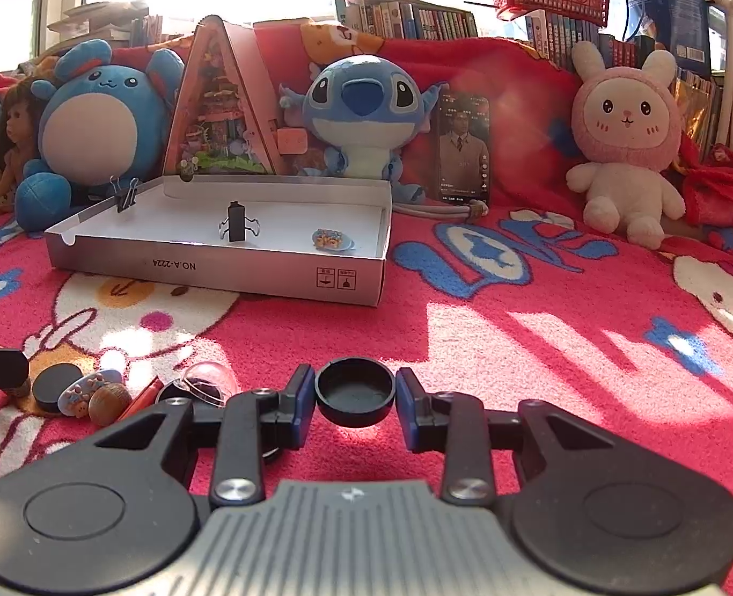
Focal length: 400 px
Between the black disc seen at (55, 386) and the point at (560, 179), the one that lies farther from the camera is the point at (560, 179).
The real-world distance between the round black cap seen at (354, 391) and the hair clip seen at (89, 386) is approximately 136 millimeters.
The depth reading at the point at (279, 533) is 48 millimeters.
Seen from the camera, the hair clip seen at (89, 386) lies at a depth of 163 millimeters.
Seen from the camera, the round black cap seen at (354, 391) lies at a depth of 145 millimeters.
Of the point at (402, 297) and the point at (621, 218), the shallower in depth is the point at (402, 297).
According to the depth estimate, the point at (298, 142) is 478 millimeters from the camera.
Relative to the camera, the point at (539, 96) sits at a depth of 492 millimeters.
